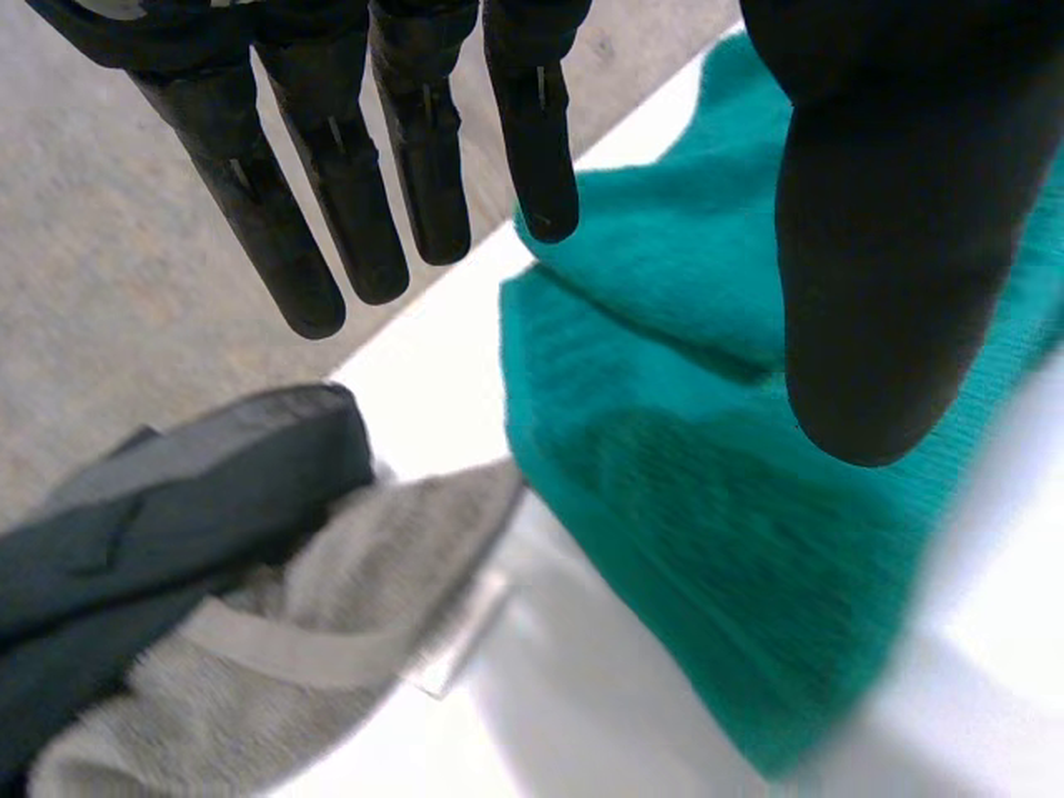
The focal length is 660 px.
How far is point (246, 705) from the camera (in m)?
0.219
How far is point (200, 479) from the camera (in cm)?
29.0
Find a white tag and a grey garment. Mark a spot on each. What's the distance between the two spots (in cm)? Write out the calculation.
White tag: pixel (434, 669), depth ≈ 20.9 cm
Grey garment: pixel (275, 669), depth ≈ 22.6 cm
Gap across the image ≈ 5.9 cm
Depth gap = 22.6 − 20.9 = 1.7 cm
Distance = √(gap across the image² + depth gap²) = √(5.9² + 1.7²) = 6.1 cm
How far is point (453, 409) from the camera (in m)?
0.376
